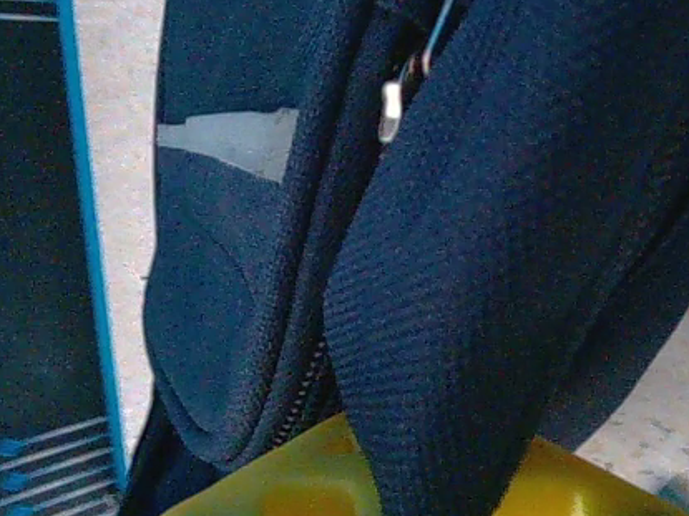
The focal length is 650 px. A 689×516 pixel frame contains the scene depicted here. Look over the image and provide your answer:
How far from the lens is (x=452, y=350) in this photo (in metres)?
0.066

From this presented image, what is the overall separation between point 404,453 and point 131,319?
1.862ft

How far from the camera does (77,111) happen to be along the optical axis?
0.691 meters

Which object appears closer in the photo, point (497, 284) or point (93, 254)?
point (497, 284)

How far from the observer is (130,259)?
57.9 cm

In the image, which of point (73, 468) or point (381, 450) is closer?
point (381, 450)

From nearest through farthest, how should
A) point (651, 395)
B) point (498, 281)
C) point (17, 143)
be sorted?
point (498, 281)
point (651, 395)
point (17, 143)

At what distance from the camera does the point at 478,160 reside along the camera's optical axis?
0.066m

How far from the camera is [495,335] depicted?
6.5 centimetres

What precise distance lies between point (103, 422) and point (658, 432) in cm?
69.1

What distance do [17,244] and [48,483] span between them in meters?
0.258

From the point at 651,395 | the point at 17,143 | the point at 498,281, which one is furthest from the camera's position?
the point at 17,143

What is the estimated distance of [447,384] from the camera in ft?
0.218

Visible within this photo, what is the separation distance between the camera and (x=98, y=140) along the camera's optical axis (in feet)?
1.958

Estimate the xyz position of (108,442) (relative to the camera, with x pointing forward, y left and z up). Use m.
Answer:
(0.770, 0.260, -0.204)

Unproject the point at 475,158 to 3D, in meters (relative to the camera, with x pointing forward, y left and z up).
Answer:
(0.067, -0.014, 0.010)

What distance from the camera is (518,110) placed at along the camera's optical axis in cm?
6.4

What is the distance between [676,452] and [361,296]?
0.483 ft

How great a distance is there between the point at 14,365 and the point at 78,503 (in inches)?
6.83

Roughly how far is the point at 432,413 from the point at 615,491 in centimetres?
2.1

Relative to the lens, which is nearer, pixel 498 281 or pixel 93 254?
pixel 498 281

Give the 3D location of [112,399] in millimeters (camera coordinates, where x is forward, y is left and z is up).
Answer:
(757, 253, -154)

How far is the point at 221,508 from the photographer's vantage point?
2.74 inches
